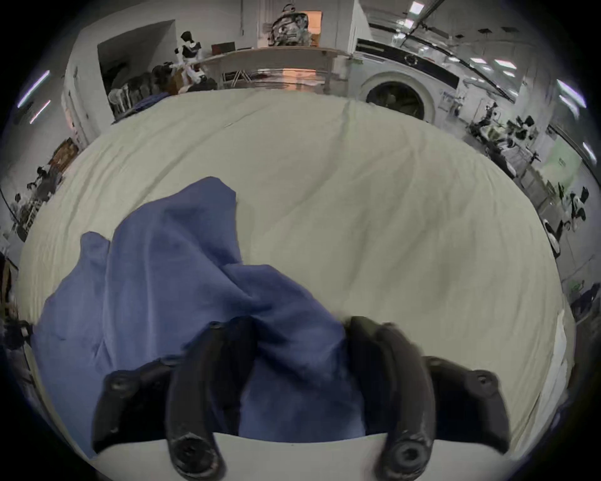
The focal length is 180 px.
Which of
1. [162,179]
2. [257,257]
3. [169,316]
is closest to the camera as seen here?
[169,316]

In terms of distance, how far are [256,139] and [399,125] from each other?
299 millimetres

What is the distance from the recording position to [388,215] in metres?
0.146

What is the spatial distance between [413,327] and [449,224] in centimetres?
12.0

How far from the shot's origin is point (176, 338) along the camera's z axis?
7.9 centimetres

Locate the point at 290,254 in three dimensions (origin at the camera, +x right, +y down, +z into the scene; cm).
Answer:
(-0.7, 1.0, 12.4)

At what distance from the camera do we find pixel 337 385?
0.075 metres

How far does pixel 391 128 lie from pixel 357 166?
0.635 feet

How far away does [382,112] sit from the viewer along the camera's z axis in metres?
0.330

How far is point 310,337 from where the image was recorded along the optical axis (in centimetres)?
8.5

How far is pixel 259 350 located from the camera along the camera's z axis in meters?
0.089

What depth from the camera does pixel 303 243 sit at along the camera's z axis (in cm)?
12.9

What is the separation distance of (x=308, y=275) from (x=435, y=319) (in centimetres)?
10.3

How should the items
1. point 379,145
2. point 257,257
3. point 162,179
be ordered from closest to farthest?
point 257,257
point 162,179
point 379,145

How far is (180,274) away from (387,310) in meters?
0.139

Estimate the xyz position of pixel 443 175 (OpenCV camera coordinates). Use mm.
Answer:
(209, -95, 195)

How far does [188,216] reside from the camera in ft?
0.383

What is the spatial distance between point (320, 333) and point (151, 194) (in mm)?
220

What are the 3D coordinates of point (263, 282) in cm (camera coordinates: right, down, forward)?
(-2.1, 2.4, 9.9)

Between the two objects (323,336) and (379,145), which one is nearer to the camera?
(323,336)

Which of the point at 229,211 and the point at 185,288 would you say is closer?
the point at 185,288

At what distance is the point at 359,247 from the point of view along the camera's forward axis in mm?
128

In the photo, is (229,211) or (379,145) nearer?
(229,211)
